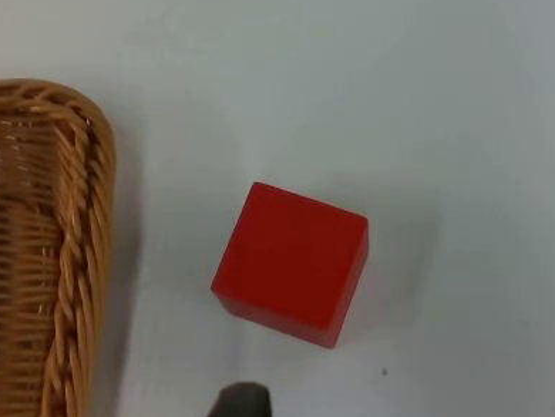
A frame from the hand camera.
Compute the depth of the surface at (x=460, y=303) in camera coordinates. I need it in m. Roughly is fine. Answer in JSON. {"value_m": 0.37}
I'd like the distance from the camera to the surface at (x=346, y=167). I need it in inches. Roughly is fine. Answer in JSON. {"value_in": 16}
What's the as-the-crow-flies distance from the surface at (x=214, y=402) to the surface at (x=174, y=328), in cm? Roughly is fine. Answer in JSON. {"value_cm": 4}
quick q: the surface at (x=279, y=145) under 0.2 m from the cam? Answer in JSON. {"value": false}
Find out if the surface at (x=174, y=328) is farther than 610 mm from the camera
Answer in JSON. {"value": false}
